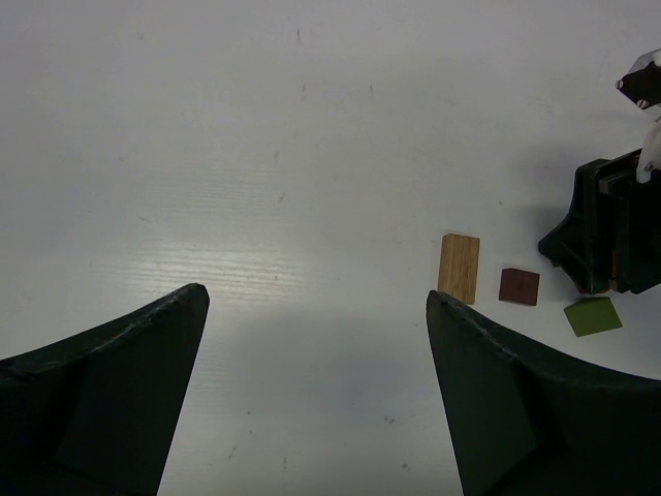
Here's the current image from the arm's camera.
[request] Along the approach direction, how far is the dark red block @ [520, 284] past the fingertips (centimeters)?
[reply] 12.5 cm
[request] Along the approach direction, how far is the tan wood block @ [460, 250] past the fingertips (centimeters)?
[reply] 14.6 cm
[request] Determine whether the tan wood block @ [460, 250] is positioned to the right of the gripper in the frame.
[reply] yep
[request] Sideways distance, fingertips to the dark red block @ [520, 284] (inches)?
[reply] right: 6.8 in
